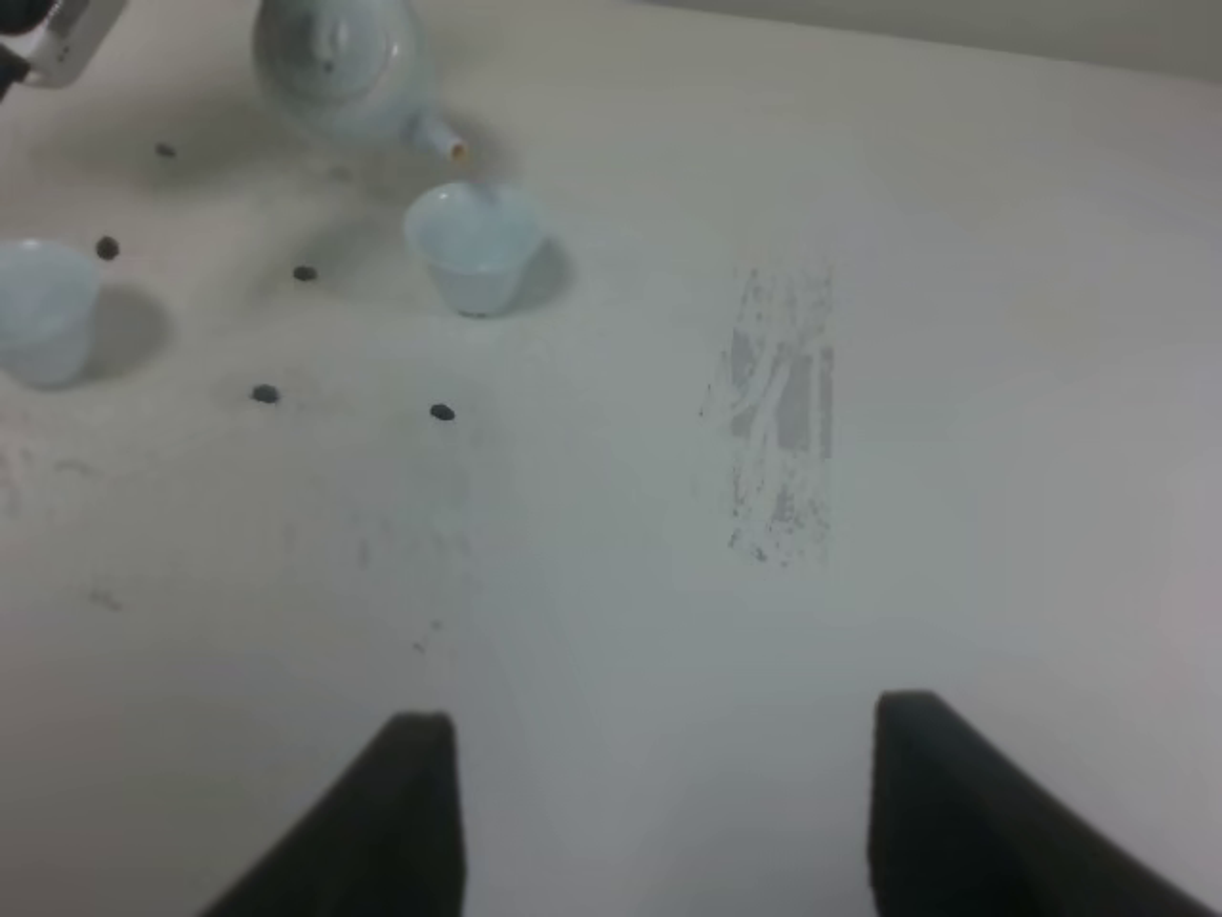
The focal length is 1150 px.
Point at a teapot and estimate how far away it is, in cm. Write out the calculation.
Pixel: (340, 65)
Edges: (258, 80), (434, 80)
Size in the image = 434 - 258 = 176 px
Real size ~ 6.8 cm
Depth = focal length * real size / size in the image = 1150 * 6.8 / 176 = 44.4 cm
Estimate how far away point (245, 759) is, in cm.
35.8
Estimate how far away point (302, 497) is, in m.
0.423
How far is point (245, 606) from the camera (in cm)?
39.2
